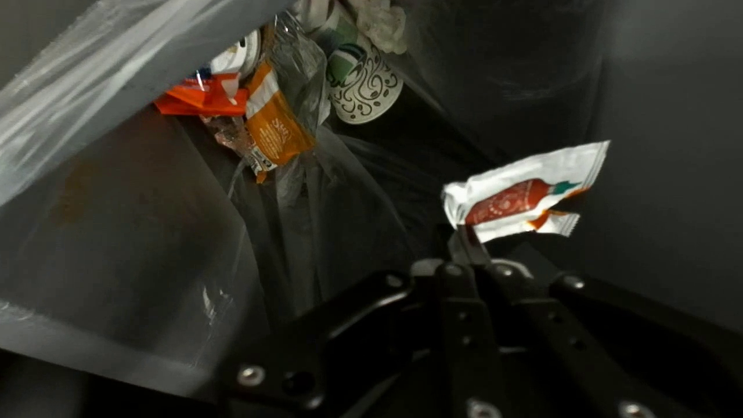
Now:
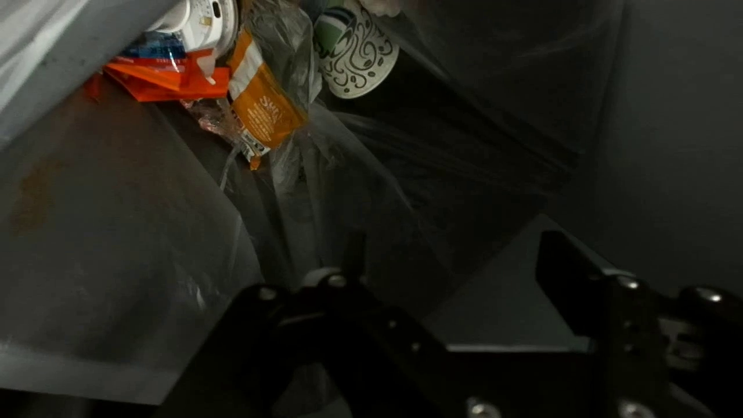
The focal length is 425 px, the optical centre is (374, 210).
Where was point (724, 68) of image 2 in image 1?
[686, 124]
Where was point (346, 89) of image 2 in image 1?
[352, 115]
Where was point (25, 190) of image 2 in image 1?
[70, 187]
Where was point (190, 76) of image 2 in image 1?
[213, 96]
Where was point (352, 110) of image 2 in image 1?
[356, 135]
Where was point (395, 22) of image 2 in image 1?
[401, 59]
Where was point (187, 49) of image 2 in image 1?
[213, 71]
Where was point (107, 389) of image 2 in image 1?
[121, 371]
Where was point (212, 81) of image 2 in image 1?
[234, 102]
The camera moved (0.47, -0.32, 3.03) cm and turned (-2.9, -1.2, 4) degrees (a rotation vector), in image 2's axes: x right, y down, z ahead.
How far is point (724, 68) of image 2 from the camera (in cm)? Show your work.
In image 1: (686, 124)
Lens distortion: small
Corrected for the turn = (686, 124) rotated by (2.9, 1.2, -4) degrees = (696, 77)
Shift in x = 696 - 724 = -28 px
Pixels from centre = 696 - 374 = 322 px
Depth = (focal length * move right - pixels from centre * move ahead) / shift = (425 * 0.47 - 322 * 3.03) / (-28) = (199.75 - 975.66) / (-28) = -775.91 / (-28) = 27.7 cm
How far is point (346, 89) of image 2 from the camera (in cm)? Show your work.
In image 1: (352, 115)
Lens distortion: small
Corrected for the turn = (352, 115) rotated by (2.9, 1.2, -4) degrees = (353, 94)
Shift in x = 353 - 346 = 7 px, too small to triangulate
Depth: about 43.1 cm
